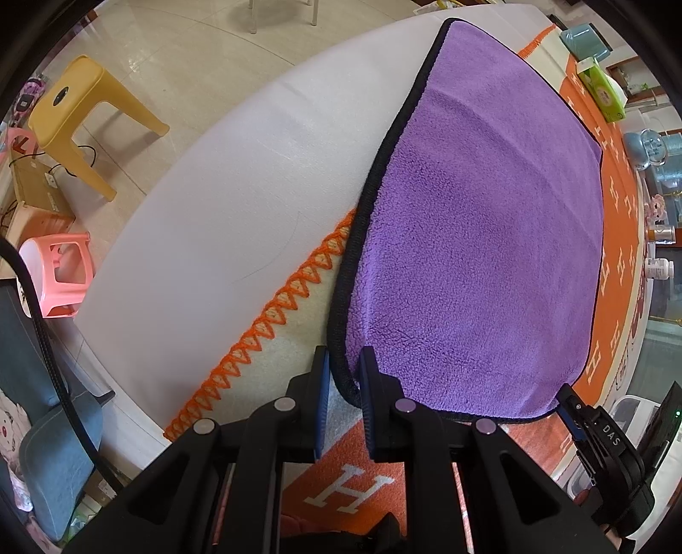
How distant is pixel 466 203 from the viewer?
0.432ft

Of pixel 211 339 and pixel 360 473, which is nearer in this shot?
pixel 211 339

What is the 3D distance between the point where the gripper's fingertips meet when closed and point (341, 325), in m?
0.02

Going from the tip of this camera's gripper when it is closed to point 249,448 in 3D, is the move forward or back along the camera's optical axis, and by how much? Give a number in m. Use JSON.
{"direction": "back", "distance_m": 0.073}

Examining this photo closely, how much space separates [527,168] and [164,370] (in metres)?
0.27

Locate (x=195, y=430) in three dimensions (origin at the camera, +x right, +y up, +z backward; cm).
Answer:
(-4.4, -4.3, -6.2)

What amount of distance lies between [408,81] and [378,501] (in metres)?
0.29

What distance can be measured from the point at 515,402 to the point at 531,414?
0.04m

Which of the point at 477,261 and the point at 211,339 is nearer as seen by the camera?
the point at 211,339

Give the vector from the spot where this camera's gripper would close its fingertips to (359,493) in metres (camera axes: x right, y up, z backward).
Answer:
(0.014, -0.106, -0.008)

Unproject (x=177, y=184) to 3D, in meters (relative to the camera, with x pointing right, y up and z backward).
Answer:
(-0.081, 0.052, -0.105)

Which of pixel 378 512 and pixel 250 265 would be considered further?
pixel 378 512

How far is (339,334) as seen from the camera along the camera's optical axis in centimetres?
11.8

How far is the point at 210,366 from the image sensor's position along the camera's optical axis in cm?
11.4

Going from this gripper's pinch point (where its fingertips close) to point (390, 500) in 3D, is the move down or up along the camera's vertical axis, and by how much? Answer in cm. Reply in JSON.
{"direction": "down", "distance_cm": 12.3}

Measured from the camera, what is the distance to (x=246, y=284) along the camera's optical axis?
4.59 inches

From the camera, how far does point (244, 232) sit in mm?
115

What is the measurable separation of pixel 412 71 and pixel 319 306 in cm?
16.6

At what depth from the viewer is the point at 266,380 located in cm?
11.9

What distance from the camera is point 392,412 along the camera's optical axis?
0.07m

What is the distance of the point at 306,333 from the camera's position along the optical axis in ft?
0.40

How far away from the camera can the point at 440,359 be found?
0.441ft

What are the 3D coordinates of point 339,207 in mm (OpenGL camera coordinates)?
(0, 39, -123)

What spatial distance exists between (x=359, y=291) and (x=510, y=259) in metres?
0.10

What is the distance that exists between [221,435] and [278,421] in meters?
0.02
